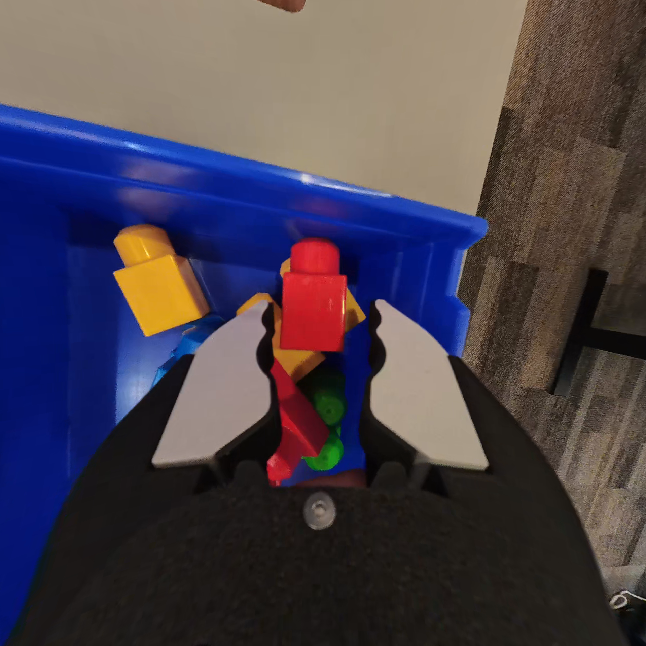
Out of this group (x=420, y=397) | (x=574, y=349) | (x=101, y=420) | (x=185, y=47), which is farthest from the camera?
(x=574, y=349)

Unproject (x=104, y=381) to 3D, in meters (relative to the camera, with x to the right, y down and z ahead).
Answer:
(-0.145, 0.038, 0.179)

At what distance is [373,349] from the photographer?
10.5 centimetres

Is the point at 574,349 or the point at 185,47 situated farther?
the point at 574,349

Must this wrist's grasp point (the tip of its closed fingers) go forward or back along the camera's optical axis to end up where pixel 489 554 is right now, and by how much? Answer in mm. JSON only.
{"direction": "back", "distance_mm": 100}

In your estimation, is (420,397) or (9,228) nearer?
(420,397)

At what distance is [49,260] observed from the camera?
0.150m

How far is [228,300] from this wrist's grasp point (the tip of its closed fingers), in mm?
78

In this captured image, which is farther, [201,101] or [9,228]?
[201,101]

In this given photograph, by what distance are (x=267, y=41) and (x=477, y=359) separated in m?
1.210

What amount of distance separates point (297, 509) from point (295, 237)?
13.2 cm

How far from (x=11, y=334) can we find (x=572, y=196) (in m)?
1.554

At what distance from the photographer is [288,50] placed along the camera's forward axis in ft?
0.553

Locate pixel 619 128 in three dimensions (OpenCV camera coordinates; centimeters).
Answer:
(115.3, -75.4, 105.2)

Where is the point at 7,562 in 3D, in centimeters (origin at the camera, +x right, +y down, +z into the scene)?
(-17.1, 13.0, 14.7)

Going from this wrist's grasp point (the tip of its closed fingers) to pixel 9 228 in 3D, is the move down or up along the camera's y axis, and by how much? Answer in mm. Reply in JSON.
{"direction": "up", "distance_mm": 35}

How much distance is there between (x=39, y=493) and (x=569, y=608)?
0.246 metres

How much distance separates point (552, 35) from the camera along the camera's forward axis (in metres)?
0.936

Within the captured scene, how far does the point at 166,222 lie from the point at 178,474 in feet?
0.451

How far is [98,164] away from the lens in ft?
0.292

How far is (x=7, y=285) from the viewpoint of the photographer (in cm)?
13.0

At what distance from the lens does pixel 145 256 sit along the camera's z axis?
0.146m

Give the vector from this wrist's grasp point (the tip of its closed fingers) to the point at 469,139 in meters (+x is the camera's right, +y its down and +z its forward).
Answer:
(0.109, -0.127, 0.058)

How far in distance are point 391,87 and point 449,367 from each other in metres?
0.200

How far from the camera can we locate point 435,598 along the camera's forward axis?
4.0 cm

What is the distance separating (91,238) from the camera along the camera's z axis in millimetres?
164

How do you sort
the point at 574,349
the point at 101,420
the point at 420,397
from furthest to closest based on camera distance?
the point at 574,349 > the point at 101,420 > the point at 420,397
